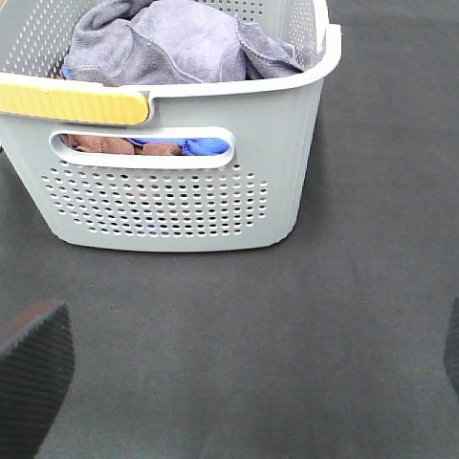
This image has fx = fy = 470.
Describe the move, relative to the hand, that would put the fingertips at the towel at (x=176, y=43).
0.08 m left, 0.06 m up and 0.43 m forward
I'd like the distance from the camera to the blue cloth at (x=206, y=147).
0.43 m
I need to know whether the grey perforated basket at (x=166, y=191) is less than 0.1 m from the hand's fingertips. Yes or no?
No
Estimate the left/right move needed to align the gripper with the blue cloth.
0.04 m left
